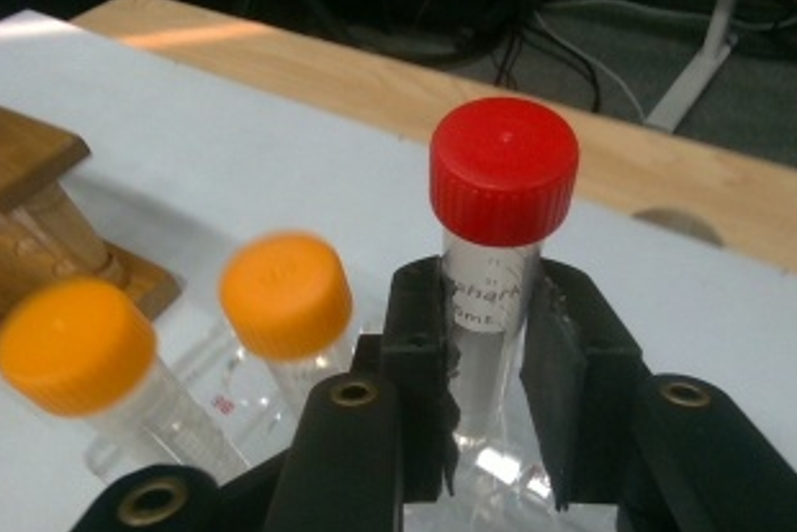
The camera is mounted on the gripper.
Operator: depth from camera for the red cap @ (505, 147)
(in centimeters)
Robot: 6 centimeters
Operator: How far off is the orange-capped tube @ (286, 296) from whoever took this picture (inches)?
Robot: 4 inches
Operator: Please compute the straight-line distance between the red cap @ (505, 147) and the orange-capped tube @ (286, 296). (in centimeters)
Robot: 4 centimeters
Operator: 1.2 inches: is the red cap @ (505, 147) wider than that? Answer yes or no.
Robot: no
